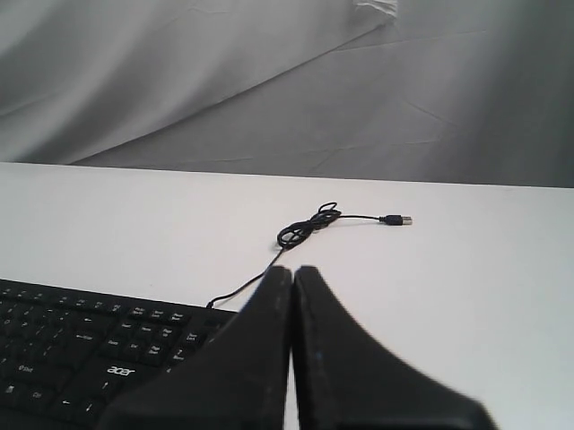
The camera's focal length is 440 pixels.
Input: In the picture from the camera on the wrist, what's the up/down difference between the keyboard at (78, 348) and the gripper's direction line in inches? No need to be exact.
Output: 7 inches down
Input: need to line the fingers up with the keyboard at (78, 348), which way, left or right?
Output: left
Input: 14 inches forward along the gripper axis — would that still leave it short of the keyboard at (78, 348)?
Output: nope
